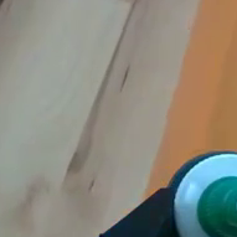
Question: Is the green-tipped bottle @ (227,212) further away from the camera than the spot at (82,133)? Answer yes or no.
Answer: No.

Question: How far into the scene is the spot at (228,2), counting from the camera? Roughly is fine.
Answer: Approximately 24 cm.

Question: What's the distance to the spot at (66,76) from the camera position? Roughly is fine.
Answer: It's about 26 cm away.

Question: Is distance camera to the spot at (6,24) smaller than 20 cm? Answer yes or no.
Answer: No.

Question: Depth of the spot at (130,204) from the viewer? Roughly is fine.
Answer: 22 cm or so.

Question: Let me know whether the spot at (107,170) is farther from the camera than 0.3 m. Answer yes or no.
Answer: No.

